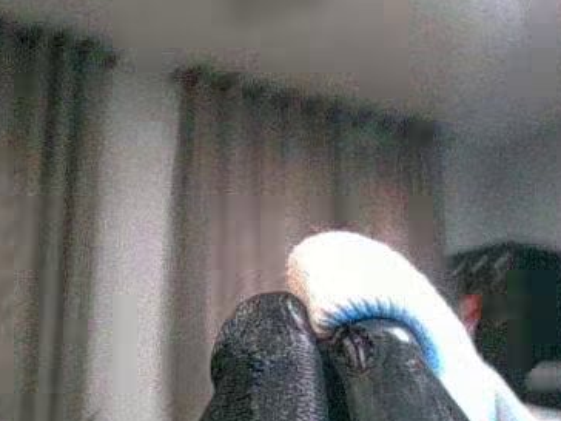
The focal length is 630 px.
How far into the scene is the surface at (298, 276), counting from the camera? (in cm) Answer in JSON.
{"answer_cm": 9.9}
Tell which is farther away: the surface at (387, 287) or the surface at (413, 381). Answer in JSON.
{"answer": "surface at (387, 287)"}
What is the true 3D distance from the surface at (321, 350) to the surface at (387, 287)? (in cm) Answer in JSON.
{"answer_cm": 1.6}
Estimate how far from the lens the surface at (321, 350) is. (in cm) Answer in JSON.
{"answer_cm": 8.2}
